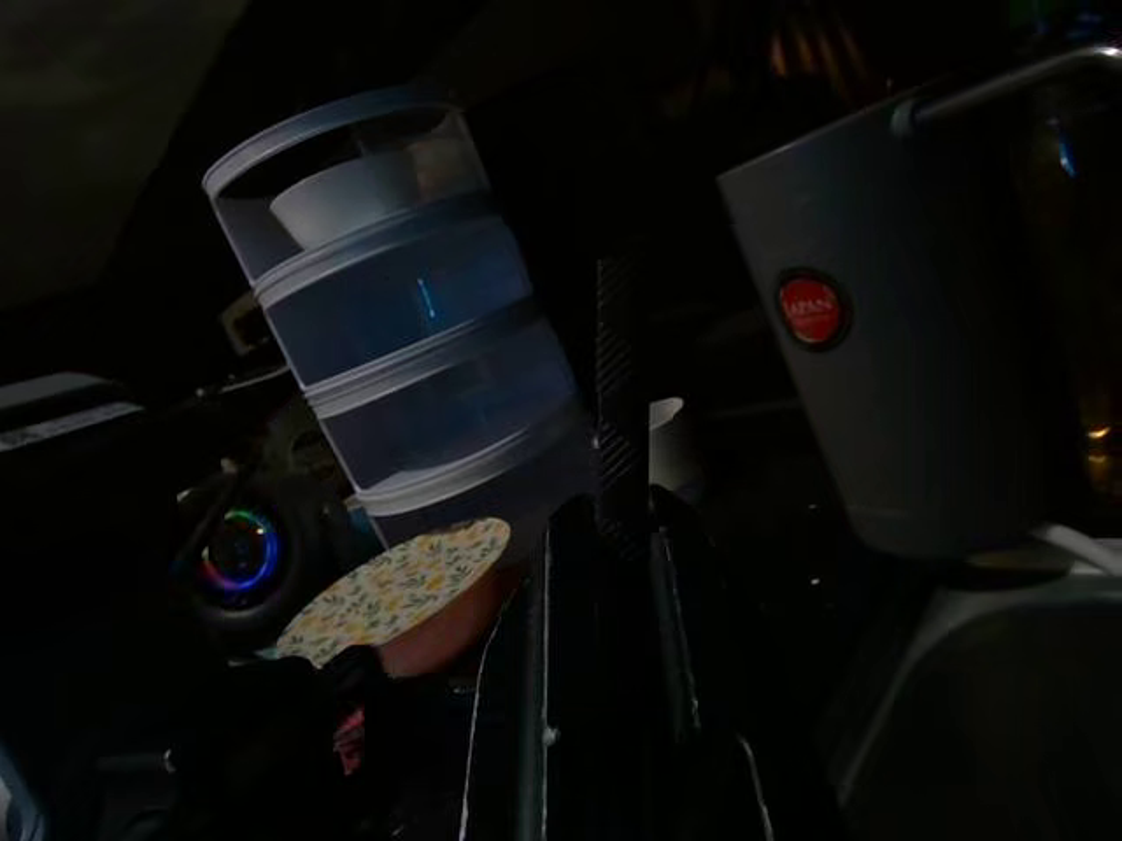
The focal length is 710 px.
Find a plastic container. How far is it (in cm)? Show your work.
Location: (404, 261)
Edge pixels: (276, 332), (511, 237)
Span in pixels = sqrt((511 - 276)^2 + (332 - 237)^2) = 253 px
Physical span: about 22.0 cm
Distance from the camera = focal length * physical span / span in pixels = 710 * 22.0 / 253 = 61.7 cm
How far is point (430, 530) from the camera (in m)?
0.56
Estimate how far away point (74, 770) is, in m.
0.13
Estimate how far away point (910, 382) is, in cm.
34.8
